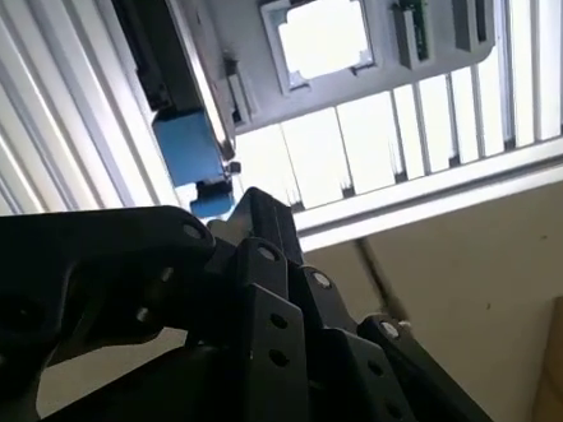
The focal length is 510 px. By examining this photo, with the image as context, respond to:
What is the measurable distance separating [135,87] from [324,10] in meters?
0.13

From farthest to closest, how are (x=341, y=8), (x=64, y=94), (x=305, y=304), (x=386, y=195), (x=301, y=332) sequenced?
(x=386, y=195) → (x=64, y=94) → (x=341, y=8) → (x=305, y=304) → (x=301, y=332)

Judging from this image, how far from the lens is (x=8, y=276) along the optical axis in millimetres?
72

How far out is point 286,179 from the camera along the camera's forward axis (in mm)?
373

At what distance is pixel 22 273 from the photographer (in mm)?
74

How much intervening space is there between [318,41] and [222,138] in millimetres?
143

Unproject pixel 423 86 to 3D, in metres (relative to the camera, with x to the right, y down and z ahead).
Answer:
(0.095, -0.084, 0.351)

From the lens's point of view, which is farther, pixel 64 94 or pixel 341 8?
pixel 64 94

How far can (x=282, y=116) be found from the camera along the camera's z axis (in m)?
0.34

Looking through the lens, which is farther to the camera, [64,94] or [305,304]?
[64,94]

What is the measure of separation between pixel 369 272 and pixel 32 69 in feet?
1.53

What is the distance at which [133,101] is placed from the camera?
335mm

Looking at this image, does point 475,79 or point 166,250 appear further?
point 475,79

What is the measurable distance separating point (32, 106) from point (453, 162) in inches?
11.77

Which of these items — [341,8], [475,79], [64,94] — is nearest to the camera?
[341,8]

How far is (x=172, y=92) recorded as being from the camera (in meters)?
0.18

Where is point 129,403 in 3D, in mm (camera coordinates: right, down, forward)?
(-22, 27, 69)

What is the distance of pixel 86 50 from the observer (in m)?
0.32

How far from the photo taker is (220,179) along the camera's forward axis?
19.6 cm

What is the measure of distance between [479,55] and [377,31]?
71 mm

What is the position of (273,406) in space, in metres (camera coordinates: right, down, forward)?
(-0.001, 0.028, 0.070)

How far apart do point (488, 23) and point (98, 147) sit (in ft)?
0.85

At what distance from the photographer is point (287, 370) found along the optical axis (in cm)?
8.0
